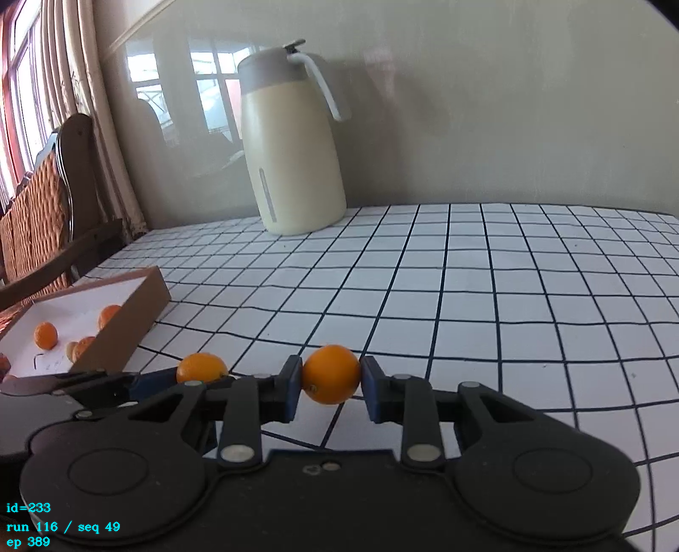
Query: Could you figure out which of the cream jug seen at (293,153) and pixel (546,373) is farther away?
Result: cream jug seen at (293,153)
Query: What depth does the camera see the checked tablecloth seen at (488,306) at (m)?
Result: 0.230
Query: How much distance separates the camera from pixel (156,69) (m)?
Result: 0.506
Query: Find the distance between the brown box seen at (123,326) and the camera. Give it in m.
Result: 0.260
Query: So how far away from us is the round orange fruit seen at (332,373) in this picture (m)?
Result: 0.129
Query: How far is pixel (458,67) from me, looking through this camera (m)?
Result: 0.351
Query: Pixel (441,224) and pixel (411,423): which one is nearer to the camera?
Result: pixel (411,423)
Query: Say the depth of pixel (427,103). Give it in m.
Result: 0.399
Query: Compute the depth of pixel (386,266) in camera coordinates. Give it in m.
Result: 0.317
